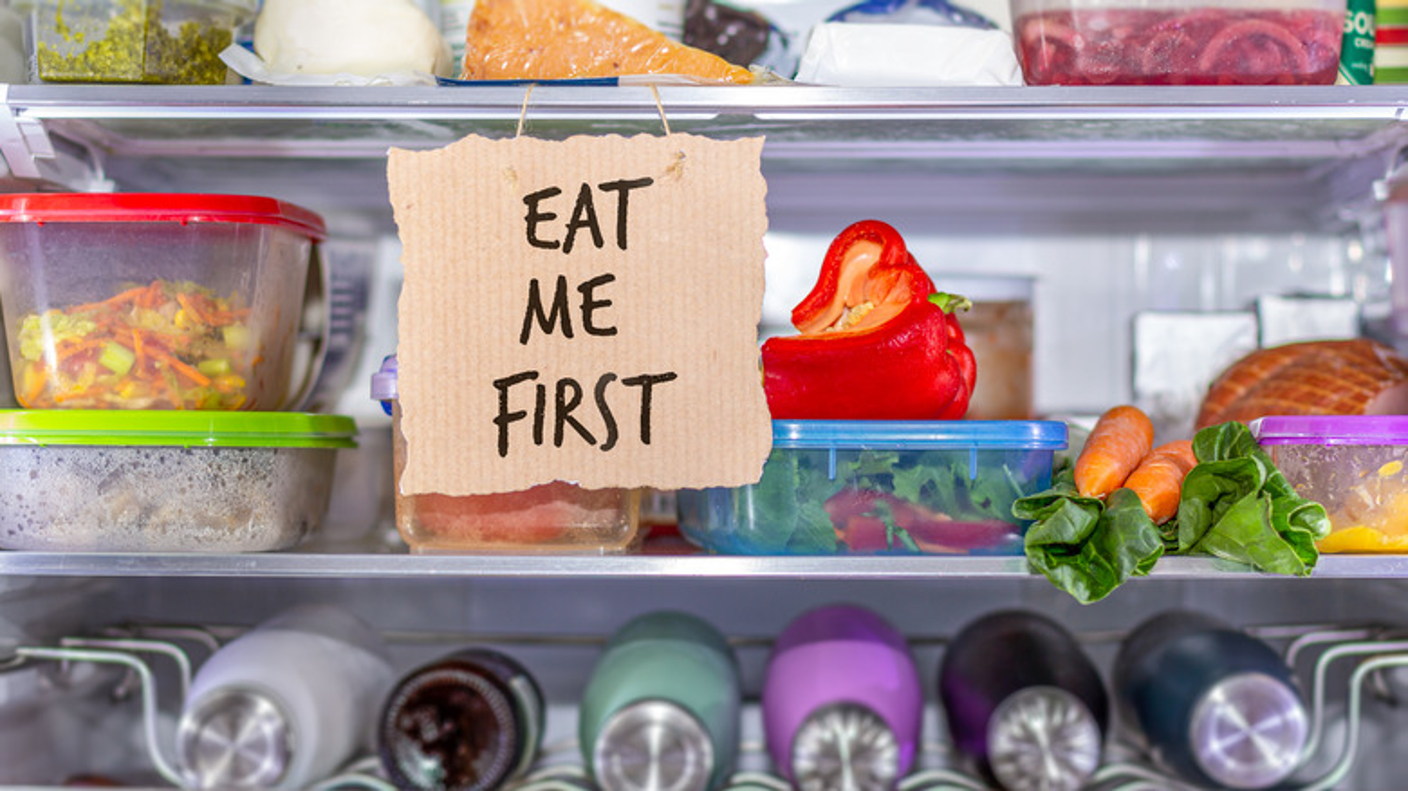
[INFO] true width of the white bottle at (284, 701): 8 cm
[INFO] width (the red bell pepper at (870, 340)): 9 cm
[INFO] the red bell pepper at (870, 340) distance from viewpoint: 65 cm
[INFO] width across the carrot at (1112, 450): 3 cm
